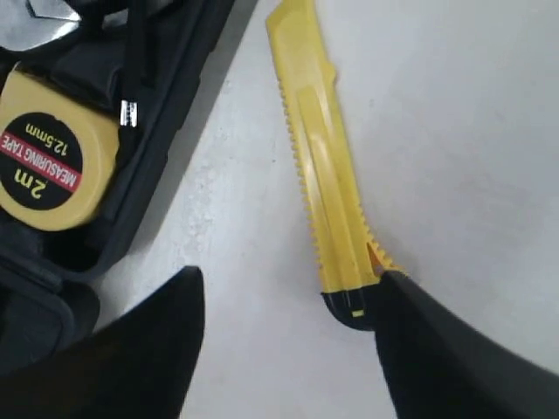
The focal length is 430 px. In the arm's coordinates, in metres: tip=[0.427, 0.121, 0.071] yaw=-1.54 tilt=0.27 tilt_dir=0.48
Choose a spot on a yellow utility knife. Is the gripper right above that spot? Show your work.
Yellow utility knife: at (352, 259)
Going straight down, the gripper lands at: (300, 245)
Offset right in the image: about 0.024 m
Offset up in the image: about -0.002 m
Image right, in the arm's axes = (cos(yaw), sin(yaw)) = (cos(-1.54), sin(-1.54)) = (0.031, -1.000)
Image up, in the arm's axes = (-sin(yaw), cos(yaw)) = (1.000, 0.031)
Move = offset right * image right + offset up * image up = 0.024 * (0.031, -1.000) + (-0.002) * (1.000, 0.031) = (-0.001, -0.024) m
New position = tip + move = (0.427, 0.121) + (-0.001, -0.024) = (0.426, 0.097) m
Distance to move = sqrt((-0.001)^2 + (-0.024)^2) = 0.024 m
Lined up (within 0.02 m)? 0.024 >= 0.02, so no
